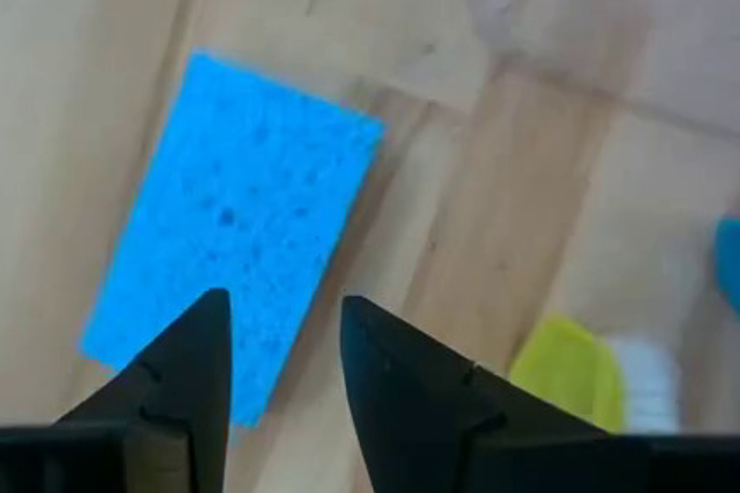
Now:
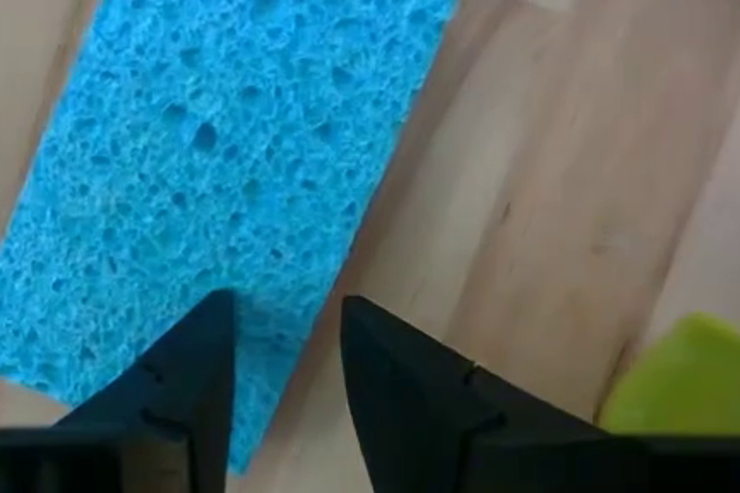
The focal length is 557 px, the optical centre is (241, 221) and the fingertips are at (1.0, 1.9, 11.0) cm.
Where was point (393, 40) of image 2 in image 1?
[342, 155]
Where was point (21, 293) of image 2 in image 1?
[115, 312]
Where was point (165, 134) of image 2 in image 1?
[202, 217]
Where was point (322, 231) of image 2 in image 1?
[301, 274]
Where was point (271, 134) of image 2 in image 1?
[267, 215]
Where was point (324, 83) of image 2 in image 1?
[300, 183]
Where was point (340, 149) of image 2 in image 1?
[310, 224]
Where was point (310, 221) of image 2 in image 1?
[293, 268]
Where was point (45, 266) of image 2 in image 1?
[130, 296]
